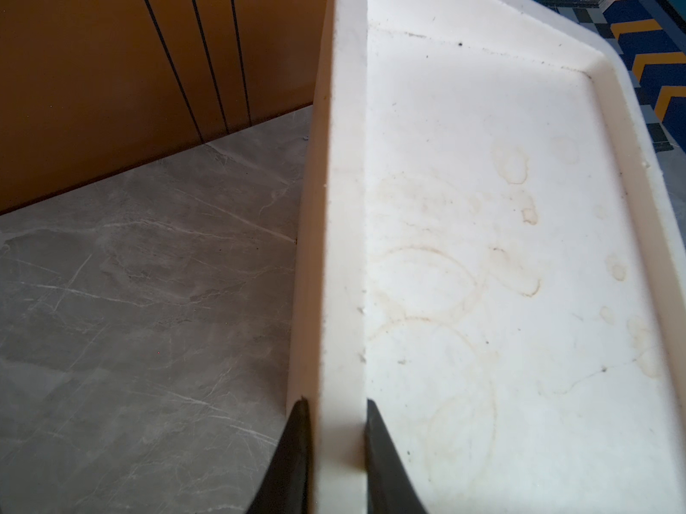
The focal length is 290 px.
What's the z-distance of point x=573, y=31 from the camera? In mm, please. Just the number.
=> 172
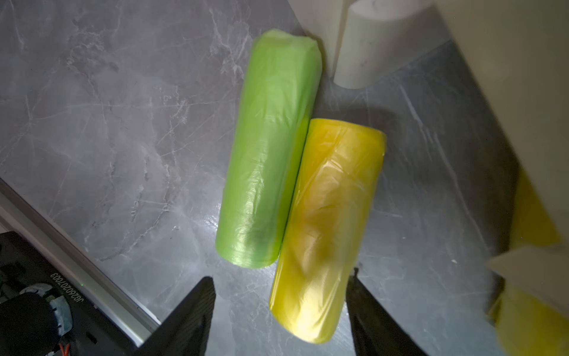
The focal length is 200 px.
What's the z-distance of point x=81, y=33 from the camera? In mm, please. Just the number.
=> 198
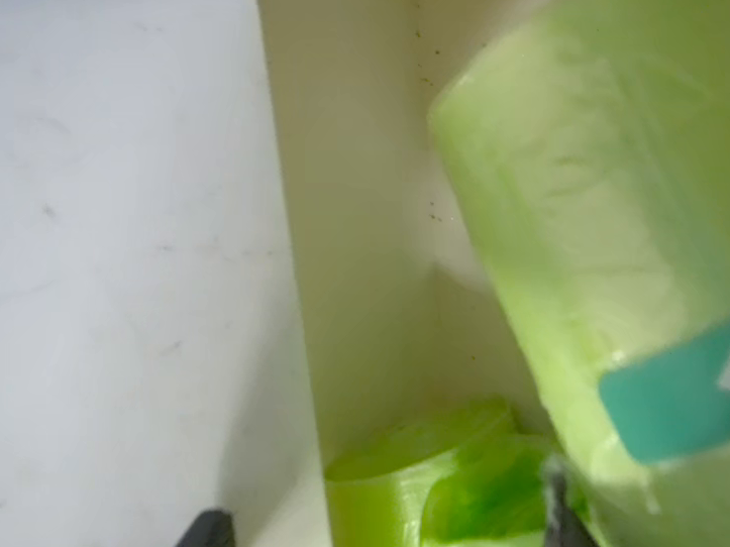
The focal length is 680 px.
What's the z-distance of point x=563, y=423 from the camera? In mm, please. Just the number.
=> 91
